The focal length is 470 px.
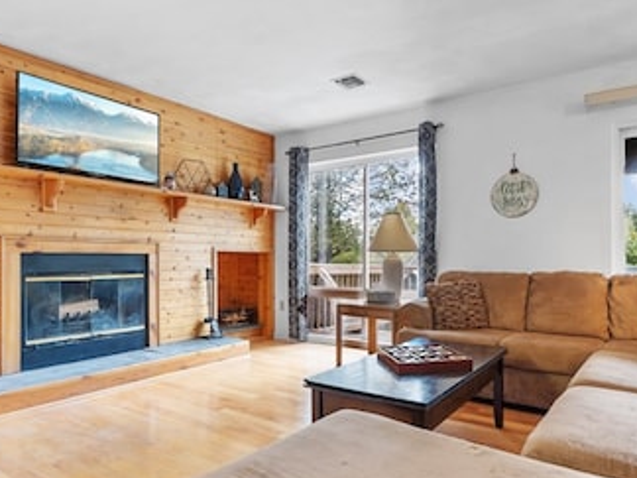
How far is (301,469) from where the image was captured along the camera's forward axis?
42.6 inches

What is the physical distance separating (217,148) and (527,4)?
3.27 metres

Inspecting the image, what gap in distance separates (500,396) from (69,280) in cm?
326

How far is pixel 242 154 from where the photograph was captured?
5.42 meters

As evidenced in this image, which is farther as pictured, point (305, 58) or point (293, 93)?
point (293, 93)

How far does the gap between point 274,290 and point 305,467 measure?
4.57 meters

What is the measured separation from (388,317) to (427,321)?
1.00ft

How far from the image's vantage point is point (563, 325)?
309 cm

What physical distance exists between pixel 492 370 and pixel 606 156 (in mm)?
2261

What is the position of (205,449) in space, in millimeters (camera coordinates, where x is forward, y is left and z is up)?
(2357, 558, -1071)

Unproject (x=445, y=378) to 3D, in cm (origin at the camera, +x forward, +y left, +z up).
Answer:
(202, -57, -62)

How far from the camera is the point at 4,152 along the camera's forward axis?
11.8 ft

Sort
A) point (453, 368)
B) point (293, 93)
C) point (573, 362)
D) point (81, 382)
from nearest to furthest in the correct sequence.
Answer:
1. point (453, 368)
2. point (573, 362)
3. point (81, 382)
4. point (293, 93)

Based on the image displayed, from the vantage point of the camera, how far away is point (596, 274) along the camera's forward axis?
10.6 ft

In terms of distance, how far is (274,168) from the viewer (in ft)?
18.9

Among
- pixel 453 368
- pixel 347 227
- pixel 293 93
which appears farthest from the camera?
pixel 347 227

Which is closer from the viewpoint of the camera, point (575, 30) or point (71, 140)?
point (575, 30)

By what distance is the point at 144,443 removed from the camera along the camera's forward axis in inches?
96.5

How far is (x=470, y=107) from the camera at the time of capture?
14.1 ft

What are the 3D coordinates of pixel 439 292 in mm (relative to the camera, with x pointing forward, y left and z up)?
(3488, -925, -413)

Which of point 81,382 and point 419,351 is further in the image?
point 81,382

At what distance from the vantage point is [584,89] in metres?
3.71

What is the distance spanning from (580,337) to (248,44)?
9.79ft
